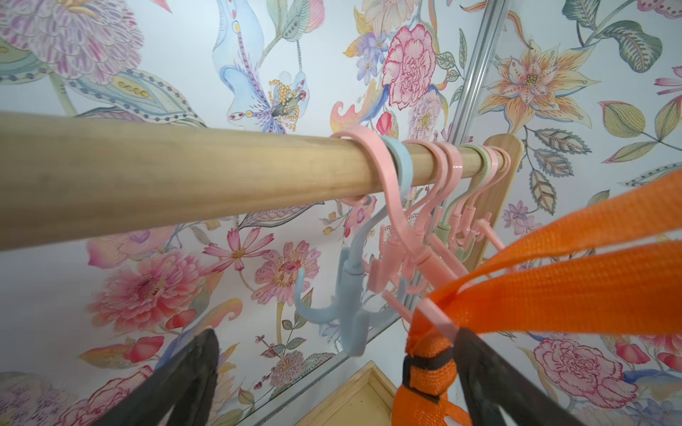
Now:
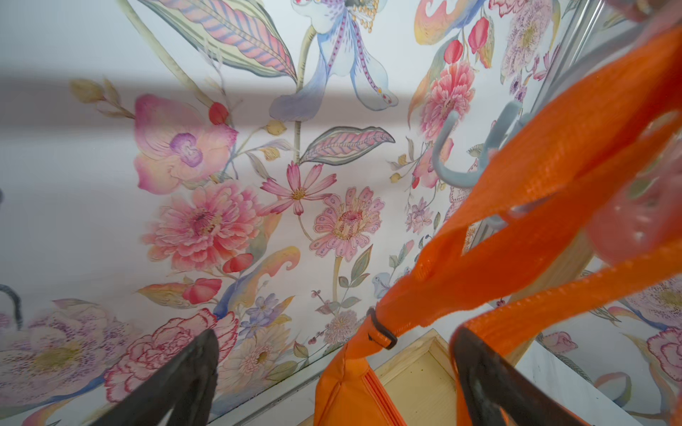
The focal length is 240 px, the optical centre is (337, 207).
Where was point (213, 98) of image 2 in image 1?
hidden
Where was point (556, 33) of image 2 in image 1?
[447, 116]
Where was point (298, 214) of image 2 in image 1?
[239, 270]
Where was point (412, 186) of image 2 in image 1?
[345, 236]
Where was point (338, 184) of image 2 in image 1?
[275, 241]
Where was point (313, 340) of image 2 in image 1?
[259, 385]
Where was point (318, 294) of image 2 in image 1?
[262, 339]
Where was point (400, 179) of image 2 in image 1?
[332, 231]
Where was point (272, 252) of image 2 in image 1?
[215, 306]
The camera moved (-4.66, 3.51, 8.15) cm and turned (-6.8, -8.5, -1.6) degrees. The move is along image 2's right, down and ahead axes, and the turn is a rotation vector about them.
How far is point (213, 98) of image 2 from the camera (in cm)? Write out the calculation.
Same point in image 1: hidden, so can't triangulate
Estimated depth ≈ 21.6 cm
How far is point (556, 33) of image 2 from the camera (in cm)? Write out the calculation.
Same point in image 1: (447, 116)
Lens distortion: small, but non-square pixels can throw off triangulation
Estimated depth ≈ 47.8 cm
